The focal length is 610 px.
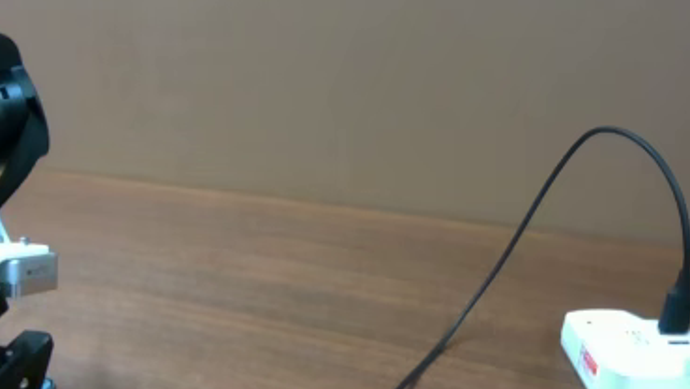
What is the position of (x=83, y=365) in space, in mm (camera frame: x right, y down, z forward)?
(-182, 119, 406)

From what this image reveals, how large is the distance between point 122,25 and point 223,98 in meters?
0.143

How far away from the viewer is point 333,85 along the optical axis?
62.4 cm

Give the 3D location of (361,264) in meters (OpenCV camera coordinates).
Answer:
(0.015, 0.063, 0.544)

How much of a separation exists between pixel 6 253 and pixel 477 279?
0.359 metres

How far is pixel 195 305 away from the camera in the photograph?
0.479 meters

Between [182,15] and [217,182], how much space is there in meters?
0.190

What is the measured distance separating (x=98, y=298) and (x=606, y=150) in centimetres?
46.7

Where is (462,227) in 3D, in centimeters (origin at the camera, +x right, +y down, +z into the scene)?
(11.7, 3.3, 61.3)

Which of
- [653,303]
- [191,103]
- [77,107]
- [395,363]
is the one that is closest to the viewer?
[395,363]

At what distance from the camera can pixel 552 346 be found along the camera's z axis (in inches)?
16.91

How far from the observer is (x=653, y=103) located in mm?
539

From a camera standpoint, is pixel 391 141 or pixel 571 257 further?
pixel 391 141

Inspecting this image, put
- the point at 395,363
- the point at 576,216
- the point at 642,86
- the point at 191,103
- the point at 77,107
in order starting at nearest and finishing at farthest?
the point at 395,363
the point at 642,86
the point at 576,216
the point at 191,103
the point at 77,107

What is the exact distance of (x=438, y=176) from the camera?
62.4 centimetres

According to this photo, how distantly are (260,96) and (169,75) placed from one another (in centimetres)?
11.5

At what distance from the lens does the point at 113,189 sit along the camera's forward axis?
724 mm

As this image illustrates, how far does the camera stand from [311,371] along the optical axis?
40.3cm

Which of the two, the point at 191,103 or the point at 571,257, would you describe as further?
the point at 191,103

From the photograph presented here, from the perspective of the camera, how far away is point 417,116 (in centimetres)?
60.9

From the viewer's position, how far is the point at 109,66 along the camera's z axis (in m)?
0.702

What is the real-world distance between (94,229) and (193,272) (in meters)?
0.158

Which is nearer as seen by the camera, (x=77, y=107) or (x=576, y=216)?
(x=576, y=216)
